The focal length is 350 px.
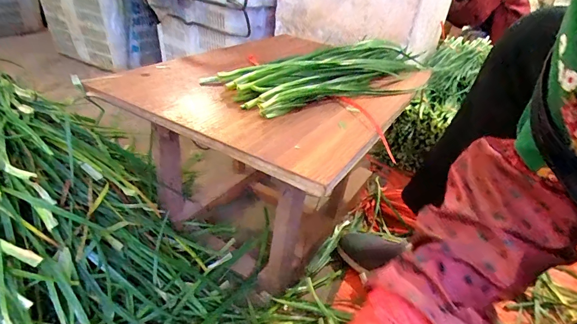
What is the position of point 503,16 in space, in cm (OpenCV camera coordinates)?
(124.7, -84.9, 201.4)

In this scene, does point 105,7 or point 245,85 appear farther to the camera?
point 105,7

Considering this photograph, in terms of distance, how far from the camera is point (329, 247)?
66.7 cm

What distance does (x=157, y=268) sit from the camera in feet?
1.64

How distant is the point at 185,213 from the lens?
65.3cm

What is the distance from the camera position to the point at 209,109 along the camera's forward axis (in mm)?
458

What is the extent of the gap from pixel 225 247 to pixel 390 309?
1.241 ft

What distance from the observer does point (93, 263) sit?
1.438ft

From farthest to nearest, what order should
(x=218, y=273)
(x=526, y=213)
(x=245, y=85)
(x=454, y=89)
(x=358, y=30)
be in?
(x=454, y=89)
(x=358, y=30)
(x=218, y=273)
(x=245, y=85)
(x=526, y=213)

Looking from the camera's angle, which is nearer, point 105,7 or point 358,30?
point 358,30

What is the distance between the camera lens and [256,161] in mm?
371

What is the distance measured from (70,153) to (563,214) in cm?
54.3

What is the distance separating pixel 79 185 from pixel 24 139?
0.276 feet

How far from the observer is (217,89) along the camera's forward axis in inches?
20.08

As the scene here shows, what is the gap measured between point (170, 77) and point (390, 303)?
17.24 inches

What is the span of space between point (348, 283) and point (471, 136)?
311 mm

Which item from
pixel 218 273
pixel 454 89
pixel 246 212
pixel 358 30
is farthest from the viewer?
pixel 454 89

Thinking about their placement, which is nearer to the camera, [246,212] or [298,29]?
[246,212]

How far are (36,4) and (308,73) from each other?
4.025 ft

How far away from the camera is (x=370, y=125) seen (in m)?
0.47

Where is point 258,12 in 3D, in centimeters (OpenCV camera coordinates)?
(-8.4, -42.3, 98.1)

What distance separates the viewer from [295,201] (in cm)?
46.0

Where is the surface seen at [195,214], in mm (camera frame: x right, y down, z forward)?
(-178, 101, 666)
